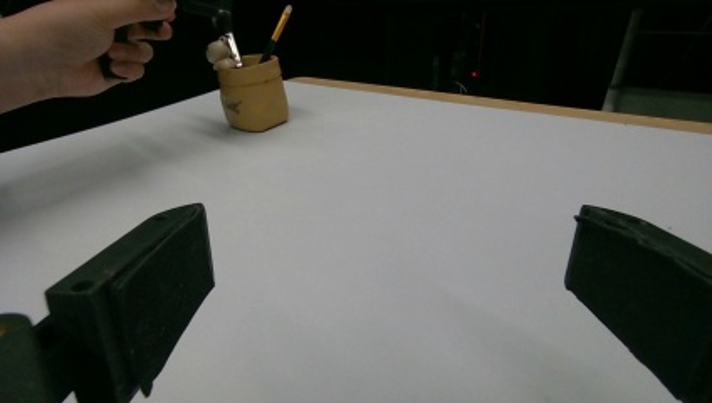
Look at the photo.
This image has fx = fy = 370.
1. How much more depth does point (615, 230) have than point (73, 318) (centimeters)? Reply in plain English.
Measured from the camera, point (615, 230) sits behind point (73, 318) by 2.4 cm.
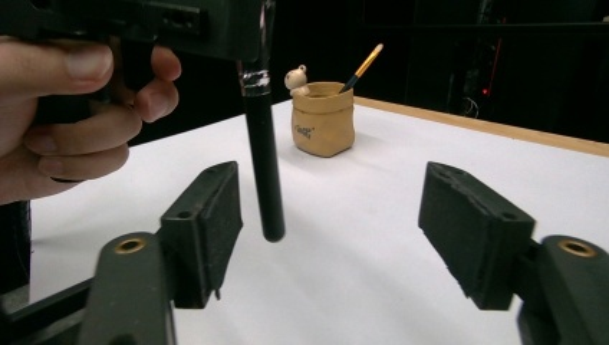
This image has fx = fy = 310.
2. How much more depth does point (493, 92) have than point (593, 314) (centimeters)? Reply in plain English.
Measured from the camera, point (493, 92) sits behind point (593, 314) by 172.0 cm.
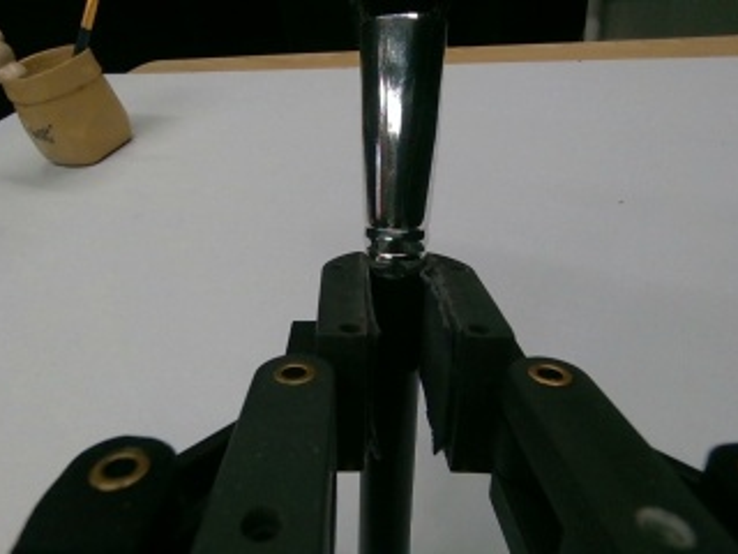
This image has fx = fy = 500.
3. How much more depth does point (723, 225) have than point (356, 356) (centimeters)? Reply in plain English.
Measured from the camera, point (723, 225) sits behind point (356, 356) by 14.6 cm.
